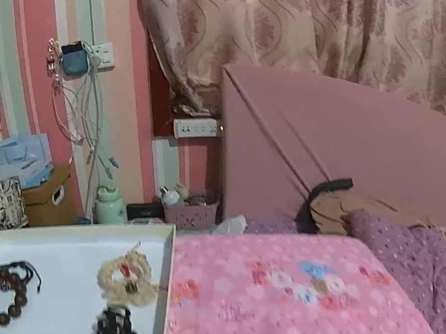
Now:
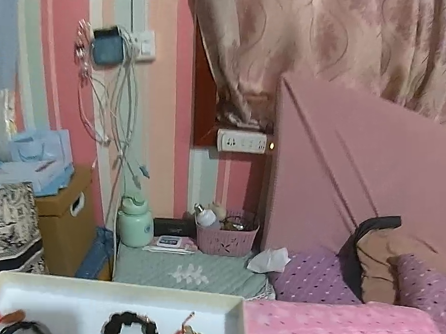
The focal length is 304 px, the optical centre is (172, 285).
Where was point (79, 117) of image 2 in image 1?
[55, 122]
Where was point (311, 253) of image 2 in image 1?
[269, 219]
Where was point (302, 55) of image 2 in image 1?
[240, 47]
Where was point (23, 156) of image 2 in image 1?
[9, 158]
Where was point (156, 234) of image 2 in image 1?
[129, 218]
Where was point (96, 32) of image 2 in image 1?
[63, 47]
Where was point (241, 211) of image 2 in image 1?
[204, 190]
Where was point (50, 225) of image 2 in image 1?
[36, 212]
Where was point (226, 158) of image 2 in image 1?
[184, 144]
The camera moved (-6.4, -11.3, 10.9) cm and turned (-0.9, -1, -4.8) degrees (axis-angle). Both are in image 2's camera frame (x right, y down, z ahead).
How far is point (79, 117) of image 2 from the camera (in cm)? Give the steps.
Same point in image 1: (55, 122)
Lens distortion: too large to triangulate
Depth by eye ≈ 79.0 cm
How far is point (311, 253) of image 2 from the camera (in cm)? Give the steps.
Same point in image 1: (269, 219)
Lens distortion: too large to triangulate
Depth by eye ≈ 87.0 cm
